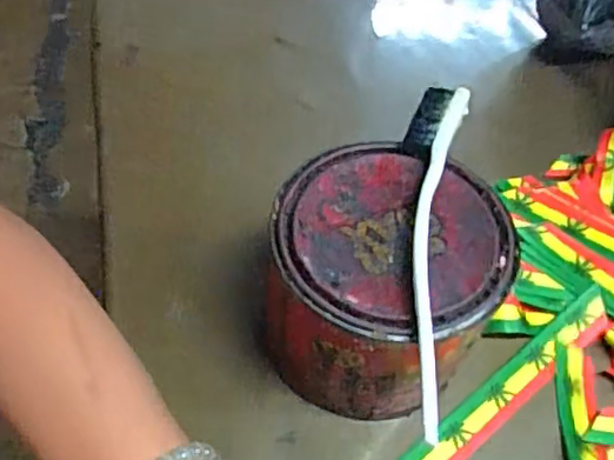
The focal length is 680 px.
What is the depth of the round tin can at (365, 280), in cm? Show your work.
Edges: (390, 142), (390, 419)
Physical size ≈ 13.2 cm
Size in pixels = 419 - 142 = 277 px
Depth = focal length × physical size / size in pixels = 680 × 13.2 / 277 = 32.4 cm
